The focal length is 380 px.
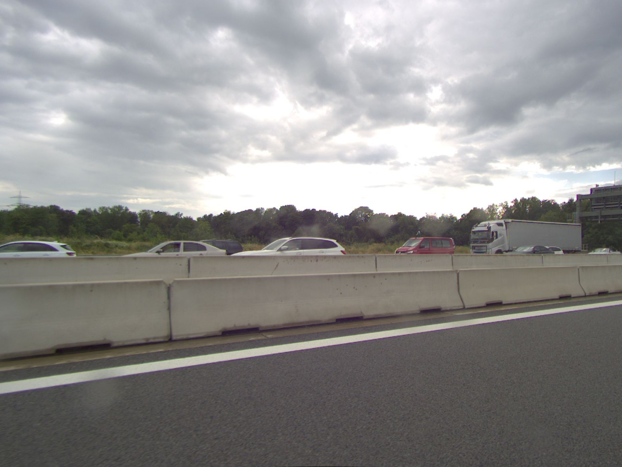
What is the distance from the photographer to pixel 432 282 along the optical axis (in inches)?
317

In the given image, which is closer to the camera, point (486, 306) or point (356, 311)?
point (356, 311)

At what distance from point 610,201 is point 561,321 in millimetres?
71410

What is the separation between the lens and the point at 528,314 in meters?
7.40

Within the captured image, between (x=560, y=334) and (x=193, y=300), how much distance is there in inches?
223

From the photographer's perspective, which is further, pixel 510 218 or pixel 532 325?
pixel 510 218

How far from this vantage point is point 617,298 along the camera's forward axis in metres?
9.39

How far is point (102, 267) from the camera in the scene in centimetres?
905

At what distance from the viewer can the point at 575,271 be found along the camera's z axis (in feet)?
35.6

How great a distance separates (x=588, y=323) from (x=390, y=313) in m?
3.47

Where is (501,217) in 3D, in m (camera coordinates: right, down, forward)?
(19.57, -1.59, 38.56)

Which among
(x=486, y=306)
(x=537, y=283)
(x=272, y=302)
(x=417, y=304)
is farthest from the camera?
(x=537, y=283)

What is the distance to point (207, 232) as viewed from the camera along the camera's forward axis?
210ft

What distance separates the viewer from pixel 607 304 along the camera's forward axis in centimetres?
878

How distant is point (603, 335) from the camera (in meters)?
5.82

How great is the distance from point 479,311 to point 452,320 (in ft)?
3.25

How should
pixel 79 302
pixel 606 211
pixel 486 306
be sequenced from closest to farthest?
pixel 79 302
pixel 486 306
pixel 606 211

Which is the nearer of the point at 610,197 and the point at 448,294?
the point at 448,294

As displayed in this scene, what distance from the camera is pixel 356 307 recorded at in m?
6.97

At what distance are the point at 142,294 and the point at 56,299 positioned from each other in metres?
0.97

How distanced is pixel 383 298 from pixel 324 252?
4.66 meters

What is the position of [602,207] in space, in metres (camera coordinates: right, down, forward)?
(47.33, -4.08, 60.51)

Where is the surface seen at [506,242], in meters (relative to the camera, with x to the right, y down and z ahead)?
(19.59, 0.84, 37.64)
